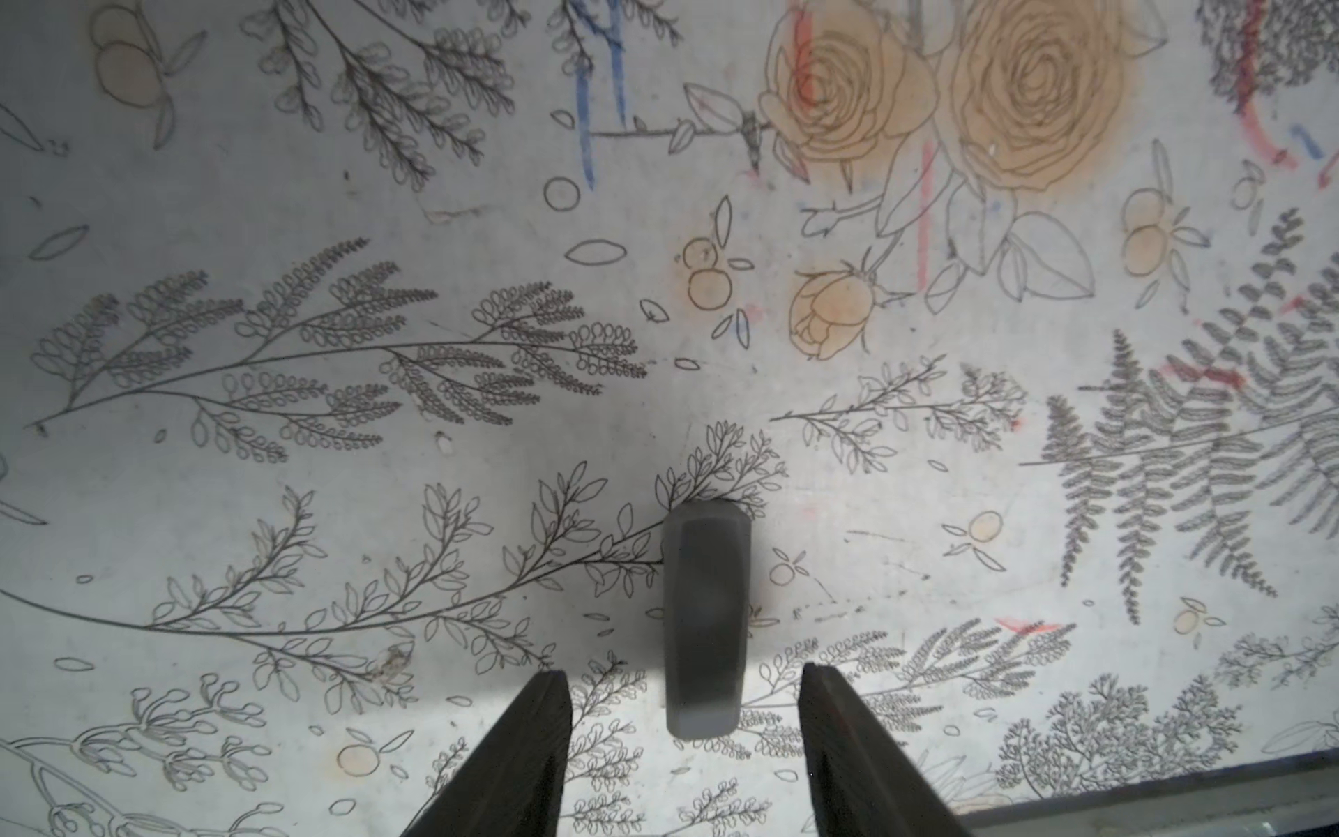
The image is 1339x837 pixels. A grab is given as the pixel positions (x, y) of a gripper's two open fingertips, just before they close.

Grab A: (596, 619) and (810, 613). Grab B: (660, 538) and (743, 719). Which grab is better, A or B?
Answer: A

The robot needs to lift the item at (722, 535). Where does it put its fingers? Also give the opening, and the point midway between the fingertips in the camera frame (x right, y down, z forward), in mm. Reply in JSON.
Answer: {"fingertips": [[618, 628], [790, 615]], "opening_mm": 41, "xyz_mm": [8, 45, 110]}

